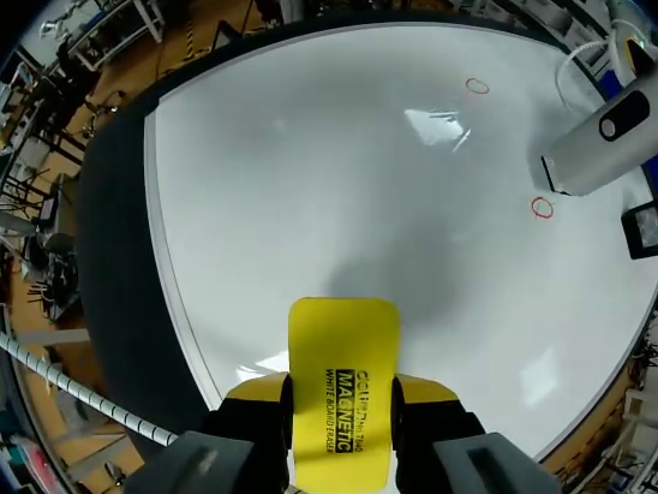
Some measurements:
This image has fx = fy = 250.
**Question:** Out of pixel (x=378, y=438) and pixel (x=466, y=242), which one is the farther away?
1. pixel (x=378, y=438)
2. pixel (x=466, y=242)
**Answer:** 2.

**Question:** So how far away from us is the eraser at (x=342, y=340) in this picture?
1. 8 in
2. 4 in
**Answer:** 2.

**Question:** Along the viewing direction, how far away is pixel (x=150, y=307)?
1. 4 in
2. 7 in
**Answer:** 2.

**Question:** Is pixel (x=319, y=325) at less than 9 in from the camera?
1. Yes
2. No
**Answer:** 1.

